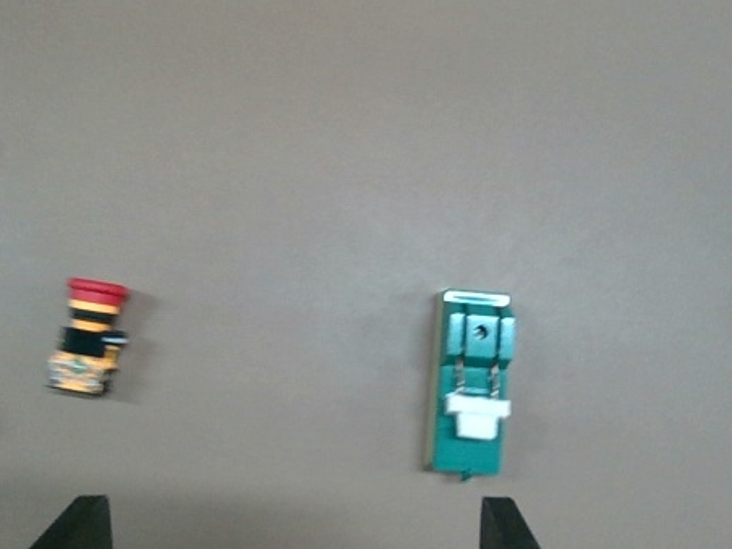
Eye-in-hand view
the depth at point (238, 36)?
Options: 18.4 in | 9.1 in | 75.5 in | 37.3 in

18.4 in

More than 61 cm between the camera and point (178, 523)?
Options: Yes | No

No

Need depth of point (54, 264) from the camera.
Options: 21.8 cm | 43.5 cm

43.5 cm

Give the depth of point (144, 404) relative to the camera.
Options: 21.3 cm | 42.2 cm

42.2 cm

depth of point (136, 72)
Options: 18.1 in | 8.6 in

18.1 in

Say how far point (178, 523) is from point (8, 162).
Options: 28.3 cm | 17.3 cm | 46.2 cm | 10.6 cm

28.3 cm

